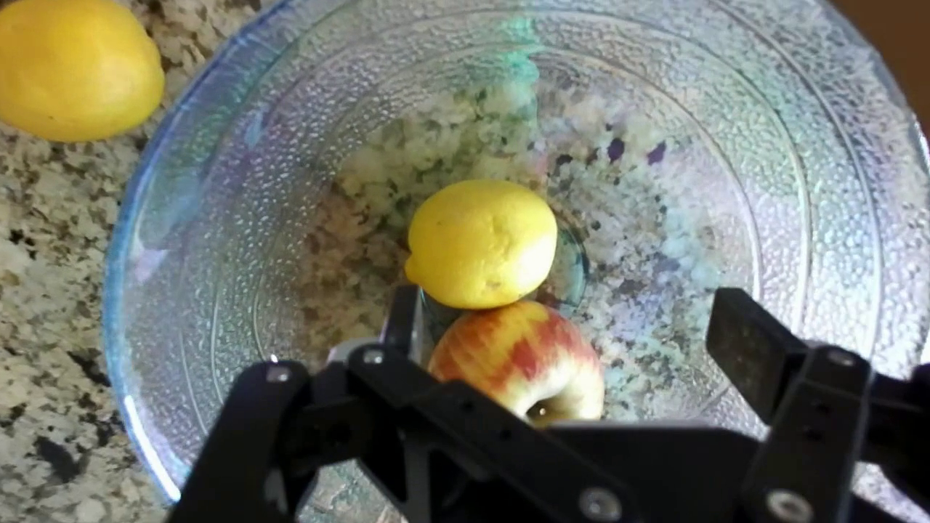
What's the minimum gripper opening that fits around the lemon at 482,234? Answer: Just about 6.4 cm.
depth from camera for the lemon at 482,234 Answer: The depth is 21.8 cm.
Report the depth value at the apple at 511,349. Answer: About 22.2 cm.
